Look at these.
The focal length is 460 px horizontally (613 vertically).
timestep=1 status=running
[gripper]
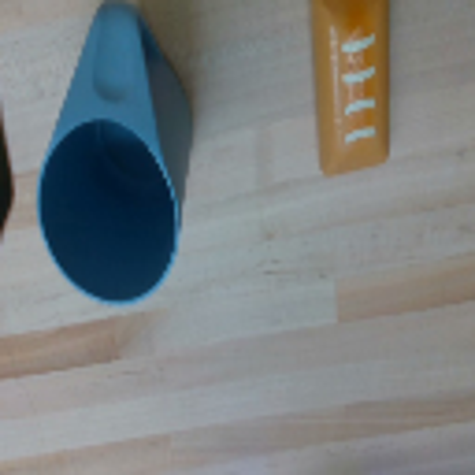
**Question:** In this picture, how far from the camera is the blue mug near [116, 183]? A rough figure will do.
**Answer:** 13 inches

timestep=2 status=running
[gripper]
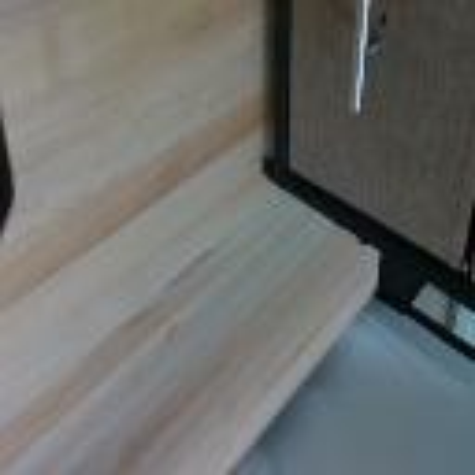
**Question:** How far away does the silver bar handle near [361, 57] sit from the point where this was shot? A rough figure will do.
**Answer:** 15 inches

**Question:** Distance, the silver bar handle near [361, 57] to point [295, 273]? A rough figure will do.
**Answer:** 12 inches

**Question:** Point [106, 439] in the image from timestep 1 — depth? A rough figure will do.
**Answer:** 18 inches

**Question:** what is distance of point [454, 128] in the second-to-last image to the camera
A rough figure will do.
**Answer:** 13 inches

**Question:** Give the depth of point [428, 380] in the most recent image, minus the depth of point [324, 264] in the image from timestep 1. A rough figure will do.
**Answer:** 15 inches

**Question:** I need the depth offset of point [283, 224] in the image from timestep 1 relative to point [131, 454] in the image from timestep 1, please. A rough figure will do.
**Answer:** -4 inches

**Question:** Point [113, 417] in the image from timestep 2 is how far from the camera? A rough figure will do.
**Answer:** 18 inches

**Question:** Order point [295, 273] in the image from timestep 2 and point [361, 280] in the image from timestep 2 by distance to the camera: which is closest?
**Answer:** Point [295, 273] in the image from timestep 2

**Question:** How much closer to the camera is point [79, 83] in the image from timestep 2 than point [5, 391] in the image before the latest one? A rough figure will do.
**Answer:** 3 inches

